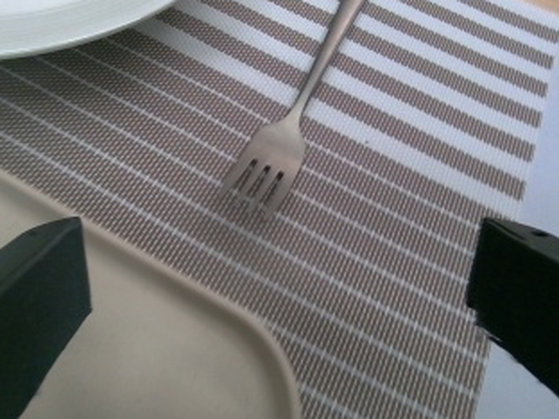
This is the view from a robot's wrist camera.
**Given the placemat at (400, 172) and pixel (400, 348), return the one farther from the camera.**
placemat at (400, 172)

**is pixel (76, 81) behind pixel (430, 122) depth-wise**
no

**What is the depth value of the fork at (283, 142) in millimetres? No need to be exact. Number only.**
164

**Find the depth of pixel (262, 387). (in millimetres) No need to be exact. Number only.**
122

